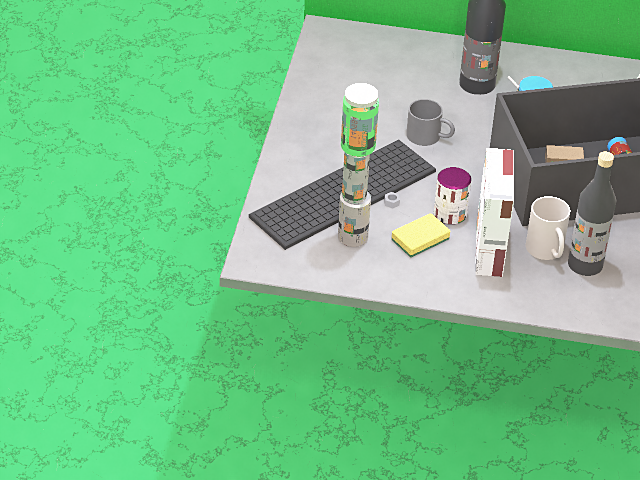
(1) Tell me the distance between the camera and the mug at pixel (547, 228). (Unit: m)
Solution: 3.61
(2) If you stretched a string from the sponge at pixel (420, 235) straight to the mug at pixel (547, 228), how long would it be? (Unit: m)
Solution: 0.27
(3) Which is nearer to us in this shot, pixel (303, 92) or the bottle at pixel (593, 221)?
Solution: bottle at pixel (593, 221)
(4) What's the camera's distance to the sponge at pixel (420, 235)? (Unit: m)
Solution: 3.67
